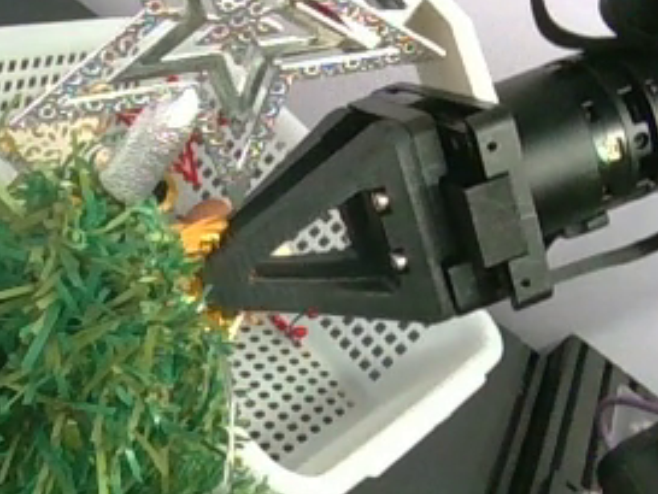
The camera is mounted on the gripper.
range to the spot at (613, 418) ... 85.6 centimetres
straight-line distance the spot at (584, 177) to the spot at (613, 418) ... 59.1 centimetres
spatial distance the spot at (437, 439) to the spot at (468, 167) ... 44.7 centimetres
